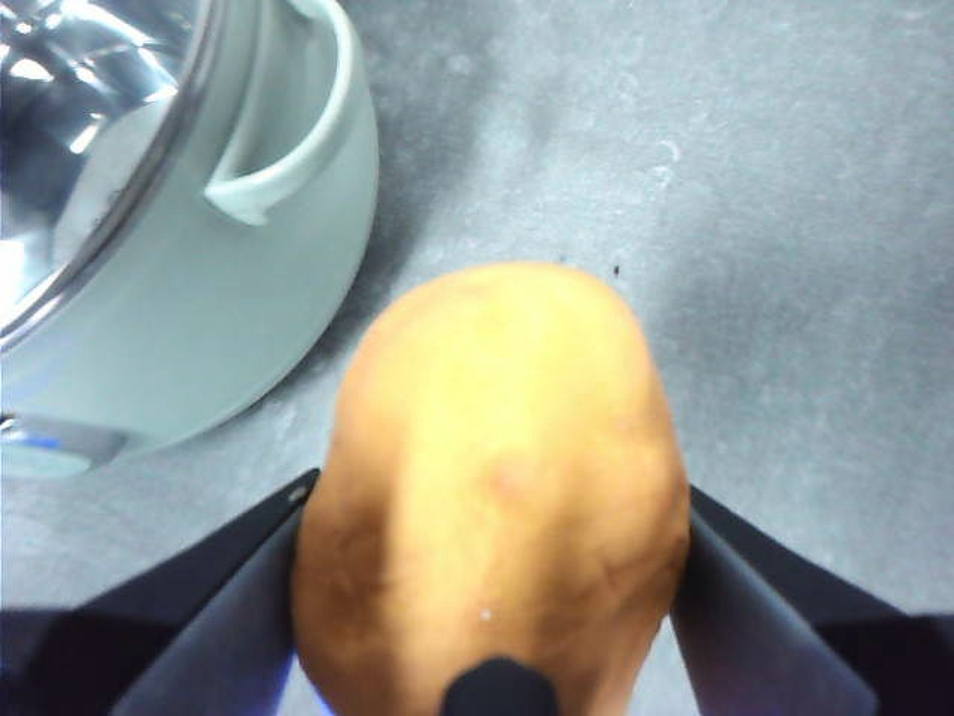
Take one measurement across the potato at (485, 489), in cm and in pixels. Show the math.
True span ~ 5.6 cm
Edge pixels: (315, 489), (689, 489)
Span in pixels = 689 - 315 = 374 px
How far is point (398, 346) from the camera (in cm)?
9.6
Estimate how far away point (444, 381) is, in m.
0.090
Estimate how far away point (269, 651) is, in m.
0.102
